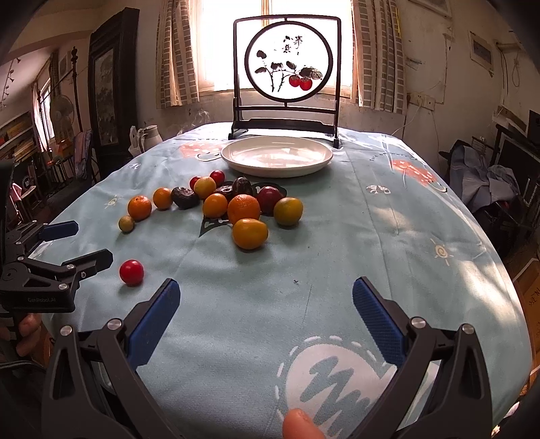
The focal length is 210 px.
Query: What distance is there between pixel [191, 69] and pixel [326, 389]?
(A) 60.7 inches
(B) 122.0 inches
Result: A
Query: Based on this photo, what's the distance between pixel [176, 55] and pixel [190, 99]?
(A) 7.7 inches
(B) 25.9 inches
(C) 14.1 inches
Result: C
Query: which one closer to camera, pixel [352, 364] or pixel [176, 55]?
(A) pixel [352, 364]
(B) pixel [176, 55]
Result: A
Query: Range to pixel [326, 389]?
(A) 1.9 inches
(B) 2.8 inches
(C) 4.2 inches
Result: C
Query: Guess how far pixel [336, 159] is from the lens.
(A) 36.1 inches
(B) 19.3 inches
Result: B
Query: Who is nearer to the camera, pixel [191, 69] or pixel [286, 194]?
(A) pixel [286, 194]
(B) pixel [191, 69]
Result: A
